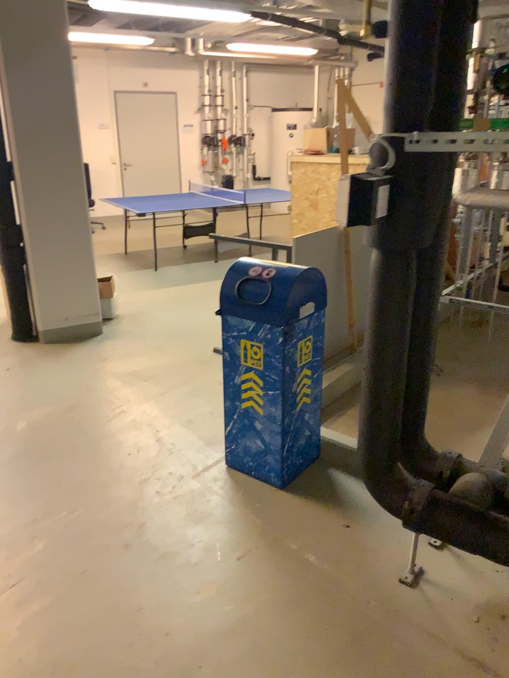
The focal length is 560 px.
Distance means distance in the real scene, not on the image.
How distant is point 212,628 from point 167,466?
3.44 ft

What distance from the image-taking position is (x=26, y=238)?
445 centimetres

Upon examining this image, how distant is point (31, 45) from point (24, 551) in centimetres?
340

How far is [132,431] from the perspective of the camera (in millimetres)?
3258

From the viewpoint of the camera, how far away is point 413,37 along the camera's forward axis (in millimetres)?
1643

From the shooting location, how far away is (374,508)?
2574 mm

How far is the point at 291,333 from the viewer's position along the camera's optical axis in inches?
100

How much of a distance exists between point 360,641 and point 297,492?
86 centimetres

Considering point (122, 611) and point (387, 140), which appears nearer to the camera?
point (387, 140)

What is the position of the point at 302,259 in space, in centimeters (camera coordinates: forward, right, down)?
(386, 33, -49)

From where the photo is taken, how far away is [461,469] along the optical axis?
7.32 ft

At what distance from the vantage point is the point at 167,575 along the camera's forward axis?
87.8 inches

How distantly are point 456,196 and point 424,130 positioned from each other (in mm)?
1648

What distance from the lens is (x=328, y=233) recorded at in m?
3.97

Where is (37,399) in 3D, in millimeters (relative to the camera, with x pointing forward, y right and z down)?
(3648, -1398, 442)

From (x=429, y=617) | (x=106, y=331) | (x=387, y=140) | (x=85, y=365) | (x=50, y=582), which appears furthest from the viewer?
(x=106, y=331)

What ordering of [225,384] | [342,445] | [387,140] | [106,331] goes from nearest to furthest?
[387,140] → [225,384] → [342,445] → [106,331]

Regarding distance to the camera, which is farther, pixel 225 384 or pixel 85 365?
pixel 85 365

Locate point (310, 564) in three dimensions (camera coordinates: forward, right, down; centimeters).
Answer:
(228, 23, 94)

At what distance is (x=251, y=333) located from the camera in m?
2.59

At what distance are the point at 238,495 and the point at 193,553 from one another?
434 mm

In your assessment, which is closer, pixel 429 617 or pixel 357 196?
pixel 357 196

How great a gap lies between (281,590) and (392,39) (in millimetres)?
1927
